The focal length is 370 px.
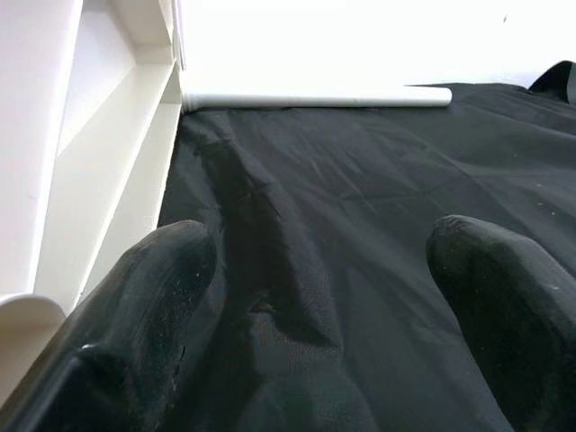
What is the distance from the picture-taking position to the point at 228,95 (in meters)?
0.42

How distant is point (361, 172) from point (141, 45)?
0.21 m

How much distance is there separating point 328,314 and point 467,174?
0.749 ft

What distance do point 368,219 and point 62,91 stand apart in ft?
0.64

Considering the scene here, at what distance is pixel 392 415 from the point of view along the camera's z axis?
13.1cm

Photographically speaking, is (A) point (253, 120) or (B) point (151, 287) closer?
(B) point (151, 287)

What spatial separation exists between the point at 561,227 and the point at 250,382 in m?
0.25

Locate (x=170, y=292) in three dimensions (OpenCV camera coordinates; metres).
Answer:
(-0.023, 0.014, 0.070)

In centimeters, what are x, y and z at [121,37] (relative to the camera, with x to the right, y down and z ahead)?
(-12.8, -13.7, 27.8)

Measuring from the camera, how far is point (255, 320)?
0.17m

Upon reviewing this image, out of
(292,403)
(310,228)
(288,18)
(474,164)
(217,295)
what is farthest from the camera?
(288,18)

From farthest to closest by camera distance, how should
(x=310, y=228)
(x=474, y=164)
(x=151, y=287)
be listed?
(x=474, y=164)
(x=310, y=228)
(x=151, y=287)

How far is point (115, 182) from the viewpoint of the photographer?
0.18 metres

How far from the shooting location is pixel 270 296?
0.18 m

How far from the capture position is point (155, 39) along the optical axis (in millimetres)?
299

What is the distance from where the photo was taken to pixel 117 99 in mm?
248

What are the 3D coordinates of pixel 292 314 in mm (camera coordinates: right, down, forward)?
(1, 45, 172)

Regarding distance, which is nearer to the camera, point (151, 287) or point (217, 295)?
point (151, 287)

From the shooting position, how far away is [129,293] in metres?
0.06

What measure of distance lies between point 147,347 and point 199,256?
29 mm

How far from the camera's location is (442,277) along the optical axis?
0.306 ft

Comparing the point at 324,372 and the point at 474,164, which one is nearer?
the point at 324,372

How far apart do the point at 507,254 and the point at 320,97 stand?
422 mm
